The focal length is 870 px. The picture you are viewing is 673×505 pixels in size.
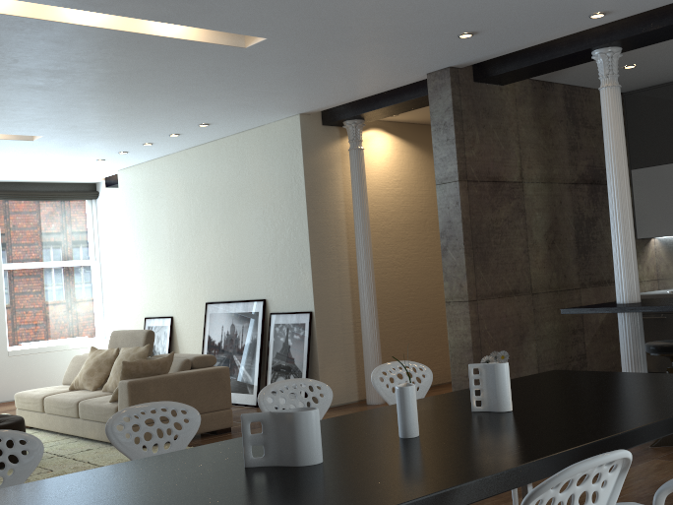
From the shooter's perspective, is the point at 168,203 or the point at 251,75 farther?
the point at 168,203

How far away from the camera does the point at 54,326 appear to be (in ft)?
41.1

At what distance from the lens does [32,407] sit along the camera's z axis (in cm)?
871

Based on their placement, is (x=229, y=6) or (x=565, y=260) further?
(x=565, y=260)

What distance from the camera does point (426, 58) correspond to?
6981 millimetres

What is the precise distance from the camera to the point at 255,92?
7725 millimetres

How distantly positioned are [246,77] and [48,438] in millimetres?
3856

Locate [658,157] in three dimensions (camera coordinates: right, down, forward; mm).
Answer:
(3259, -955, 8789)

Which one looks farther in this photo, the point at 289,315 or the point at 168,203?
the point at 168,203

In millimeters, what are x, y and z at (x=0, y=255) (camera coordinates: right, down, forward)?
(-4517, 40, 11781)

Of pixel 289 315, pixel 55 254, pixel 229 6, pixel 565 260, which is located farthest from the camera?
pixel 55 254

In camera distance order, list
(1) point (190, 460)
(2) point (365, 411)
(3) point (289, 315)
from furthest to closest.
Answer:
(3) point (289, 315)
(2) point (365, 411)
(1) point (190, 460)

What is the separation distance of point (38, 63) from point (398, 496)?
5073 millimetres

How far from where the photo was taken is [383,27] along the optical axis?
601 centimetres

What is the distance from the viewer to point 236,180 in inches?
384

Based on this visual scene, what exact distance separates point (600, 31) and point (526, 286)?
233 cm

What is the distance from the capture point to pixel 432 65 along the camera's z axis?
723 centimetres

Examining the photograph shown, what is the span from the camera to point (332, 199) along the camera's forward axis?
9.06 meters

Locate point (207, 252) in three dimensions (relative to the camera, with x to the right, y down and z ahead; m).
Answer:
(-1.52, 0.00, 10.29)

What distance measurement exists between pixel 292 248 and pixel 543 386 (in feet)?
17.4

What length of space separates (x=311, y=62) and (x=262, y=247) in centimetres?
304

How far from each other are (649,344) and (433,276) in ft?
13.9

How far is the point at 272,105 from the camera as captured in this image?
838 centimetres
